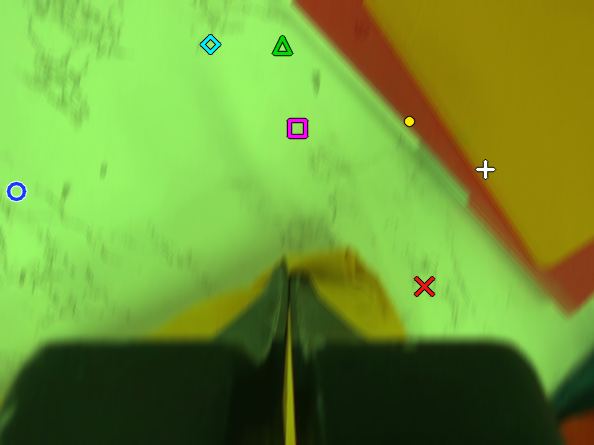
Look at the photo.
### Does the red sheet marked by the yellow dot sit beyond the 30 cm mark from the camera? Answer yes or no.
No

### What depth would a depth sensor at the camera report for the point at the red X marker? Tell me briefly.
Close to 21.9 cm.

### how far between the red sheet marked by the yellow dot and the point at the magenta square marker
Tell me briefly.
Roughly 6.6 cm in a straight line.

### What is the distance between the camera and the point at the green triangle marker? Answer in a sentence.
I'd say 22.7 cm.

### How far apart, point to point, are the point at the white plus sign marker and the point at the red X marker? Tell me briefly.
approx 7.6 cm

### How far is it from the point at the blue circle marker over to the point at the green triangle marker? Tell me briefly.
Looks like 18.7 cm.

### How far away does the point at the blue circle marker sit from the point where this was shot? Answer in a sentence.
The point at the blue circle marker sits about 21.9 cm away.

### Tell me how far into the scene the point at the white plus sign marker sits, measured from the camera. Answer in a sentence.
The point at the white plus sign marker sits about 20.4 cm away.

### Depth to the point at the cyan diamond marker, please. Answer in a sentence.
It's about 22.7 cm away.

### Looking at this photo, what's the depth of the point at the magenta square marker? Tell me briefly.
Approximately 22.4 cm.

